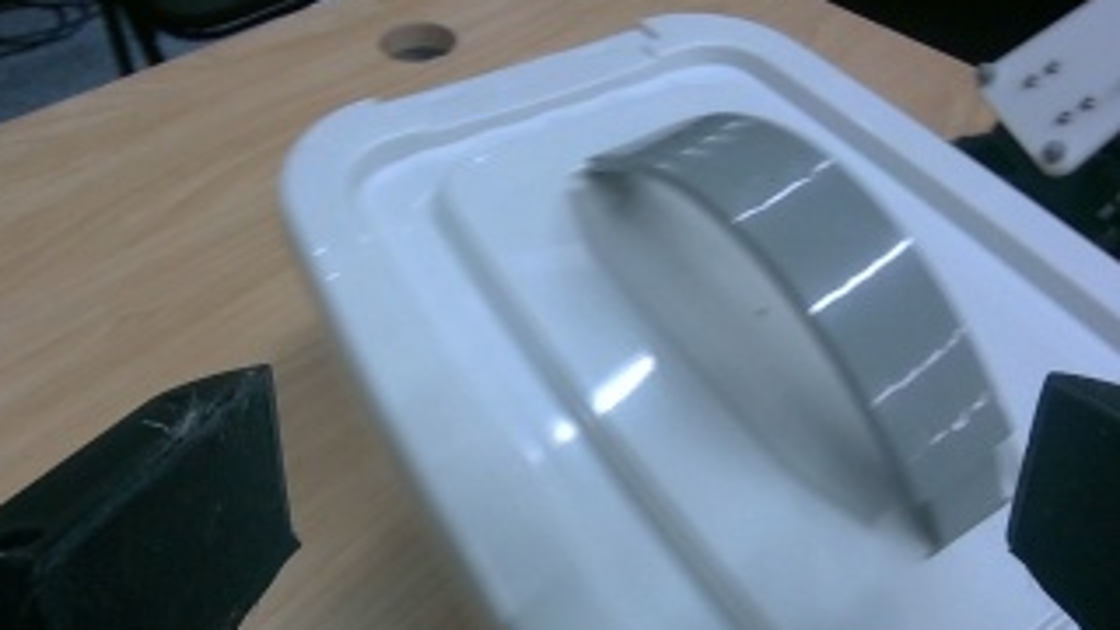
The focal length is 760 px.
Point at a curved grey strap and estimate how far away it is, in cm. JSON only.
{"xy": [775, 187], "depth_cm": 14.2}
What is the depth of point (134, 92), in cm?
45.0
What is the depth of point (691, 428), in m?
0.152
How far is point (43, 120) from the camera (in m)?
0.432
